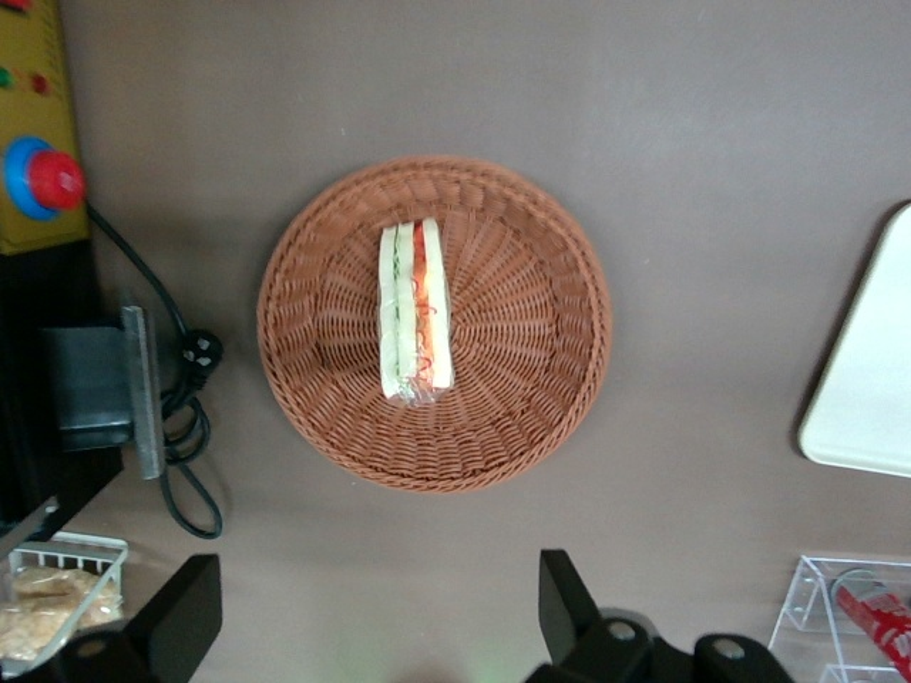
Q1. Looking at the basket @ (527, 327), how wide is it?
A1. Close to 29.0 centimeters.

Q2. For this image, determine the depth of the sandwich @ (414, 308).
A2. Roughly 41.2 centimeters.

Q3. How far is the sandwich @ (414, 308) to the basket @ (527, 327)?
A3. I'd say 12.8 centimeters.

